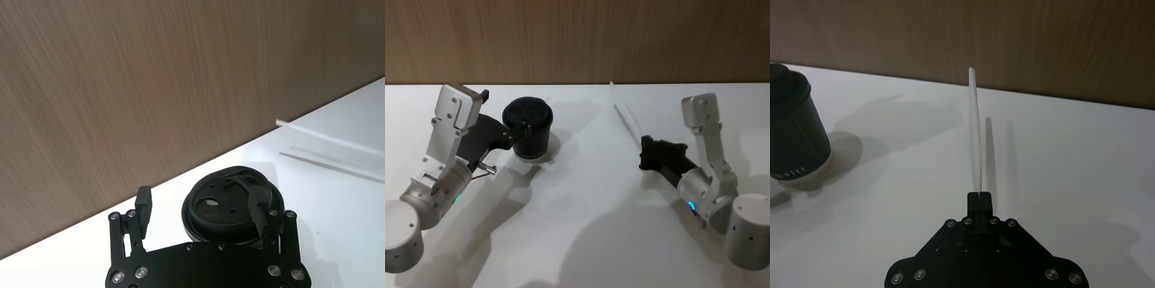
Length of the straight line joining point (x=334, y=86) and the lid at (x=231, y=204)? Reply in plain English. As the crow flies, point (x=334, y=86) to the lid at (x=231, y=204) is 0.492 m.
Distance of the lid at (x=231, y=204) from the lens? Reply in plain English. The picture puts the lid at (x=231, y=204) at a depth of 0.195 m.
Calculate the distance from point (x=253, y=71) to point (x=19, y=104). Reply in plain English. From point (x=253, y=71) to point (x=19, y=104) it is 0.363 m.
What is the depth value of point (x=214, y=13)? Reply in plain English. From the viewpoint of this photo, point (x=214, y=13) is 0.358 m away.
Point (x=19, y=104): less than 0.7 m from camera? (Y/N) Y
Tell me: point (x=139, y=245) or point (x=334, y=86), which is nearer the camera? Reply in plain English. Point (x=139, y=245) and point (x=334, y=86) differ in depth, and the closer of them is point (x=139, y=245).
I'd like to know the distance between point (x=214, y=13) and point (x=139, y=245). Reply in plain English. Going straight from point (x=214, y=13) to point (x=139, y=245) covers 0.345 m.
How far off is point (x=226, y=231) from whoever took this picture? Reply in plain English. The z-distance from the camera to point (x=226, y=231) is 0.184 m.
